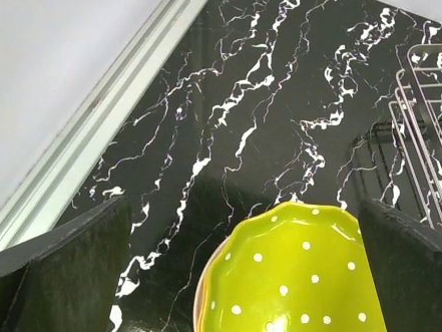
<question>Is the tool tip left of the plate at column 297, row 312?</question>
<answer>Yes</answer>
<question>In the direction the gripper is pointing, how far off is the plate at column 297, row 312? Reply in plain English.</question>
<answer>Moving straight along its axis, the tool tip reaches the level of the plate at column 297, row 312 after 42 mm.</answer>
<question>Compute the lateral displacement of the metal rail at column 121, row 96 from the center of the fingertips. Reply in plain English.</question>
<answer>The off-center distance of the metal rail at column 121, row 96 from the gripper centerline is 175 mm left.</answer>
